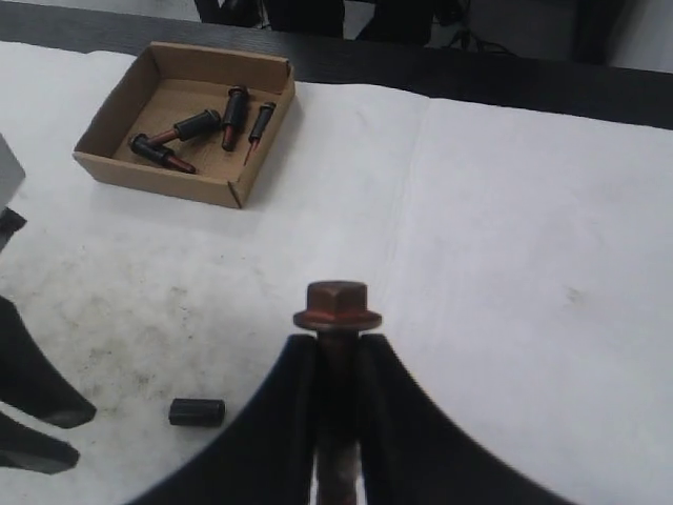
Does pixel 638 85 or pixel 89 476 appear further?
pixel 638 85

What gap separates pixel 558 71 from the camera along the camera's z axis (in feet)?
1.69

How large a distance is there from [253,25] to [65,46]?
123.0 centimetres

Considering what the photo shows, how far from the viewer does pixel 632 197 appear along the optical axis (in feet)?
1.40

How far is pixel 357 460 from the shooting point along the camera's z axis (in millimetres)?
112

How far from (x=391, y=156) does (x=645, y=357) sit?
9.92 inches

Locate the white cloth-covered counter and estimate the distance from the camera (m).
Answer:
(526, 262), 0.404 m

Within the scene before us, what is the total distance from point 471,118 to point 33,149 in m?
0.43

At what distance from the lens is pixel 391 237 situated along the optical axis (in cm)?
42.8

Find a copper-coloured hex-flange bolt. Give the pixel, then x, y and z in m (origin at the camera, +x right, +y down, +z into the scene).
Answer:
[338, 304], at (0.000, 0.017, 0.113)

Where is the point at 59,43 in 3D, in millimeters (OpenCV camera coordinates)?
(-325, -217, 609)

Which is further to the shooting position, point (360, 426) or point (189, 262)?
point (189, 262)

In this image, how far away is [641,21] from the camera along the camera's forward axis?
1112 mm

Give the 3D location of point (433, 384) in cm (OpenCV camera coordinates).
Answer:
(6.8, 10.9, 36.1)

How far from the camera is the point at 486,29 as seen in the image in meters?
1.59

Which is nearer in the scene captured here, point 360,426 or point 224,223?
point 360,426

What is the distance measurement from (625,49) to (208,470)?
4.625 feet

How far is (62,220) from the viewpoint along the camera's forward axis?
467mm

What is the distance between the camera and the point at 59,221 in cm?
46.6

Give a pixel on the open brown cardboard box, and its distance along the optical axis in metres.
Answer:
(158, 178), 0.447 metres
